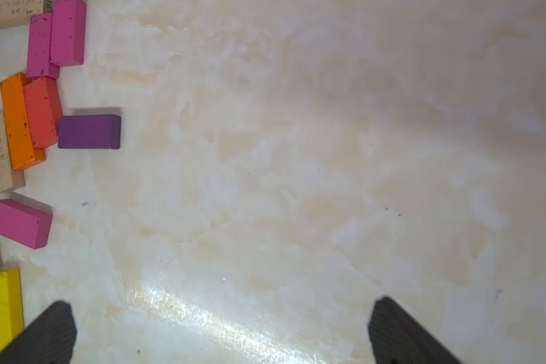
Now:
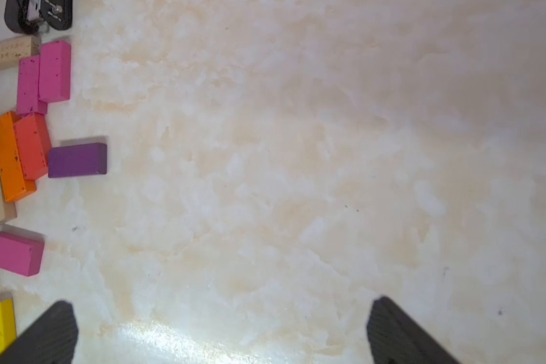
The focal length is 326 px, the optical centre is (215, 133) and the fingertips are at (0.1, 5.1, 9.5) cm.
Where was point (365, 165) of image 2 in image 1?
[414, 165]
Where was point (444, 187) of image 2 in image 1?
[507, 198]
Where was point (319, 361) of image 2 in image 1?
out of view
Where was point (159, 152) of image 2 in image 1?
[178, 130]
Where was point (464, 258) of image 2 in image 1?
[524, 281]
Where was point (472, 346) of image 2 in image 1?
out of view
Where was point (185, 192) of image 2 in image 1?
[203, 176]
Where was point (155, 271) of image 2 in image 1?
[167, 257]
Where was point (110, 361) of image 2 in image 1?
[116, 344]
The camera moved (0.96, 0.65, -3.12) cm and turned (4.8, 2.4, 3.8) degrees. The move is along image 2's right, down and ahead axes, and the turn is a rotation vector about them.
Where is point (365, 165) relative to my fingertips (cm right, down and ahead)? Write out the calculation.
Match in image 1: (414, 165)
Lens distortion: small
Corrected for the turn = (414, 165) rotated by (-4.8, -2.4, -3.8) degrees = (400, 179)
Shift in x = 400 − 365 = 35 px
Pixels from centre = 400 − 215 = 185 px
Depth = (focal length × move right − pixels from centre × move ahead) ÷ shift = (326 × 0.96 − 185 × (-3.12)) ÷ 35 = (312.96 − (-577.2)) ÷ 35 = 890.16 ÷ 35 = 25.4 cm
Right of the camera ≈ 11.7 cm
Down from the camera ≈ 2.3 cm
Offset = (right, down, depth) − fingertips = (11.7, 2.3, 25.4) − (0.1, 5.1, 9.5) = (11.6, -2.8, 15.9) cm
Is that point where the fingertips would close? no
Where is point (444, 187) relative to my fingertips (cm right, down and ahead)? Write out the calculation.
Match in image 1: (507, 198)
Lens distortion: small
Corrected for the turn = (507, 198) rotated by (-4.8, -2.4, -3.8) degrees = (492, 205)
Shift in x = 492 − 444 = 48 px
Pixels from centre = 492 − 215 = 277 px
Depth = (focal length × move right − pixels from centre × move ahead) ÷ shift = (326 × 0.96 − 277 × (-3.12)) ÷ 48 = (312.96 − (-864.24)) ÷ 48 = 1177.2 ÷ 48 = 24.5 cm
Right of the camera ≈ 17.2 cm
Down from the camera ≈ 3.8 cm
Offset = (right, down, depth) − fingertips = (17.2, 3.8, 24.5) − (0.1, 5.1, 9.5) = (17.1, -1.3, 15.0) cm
Is that point where the fingertips would close? no
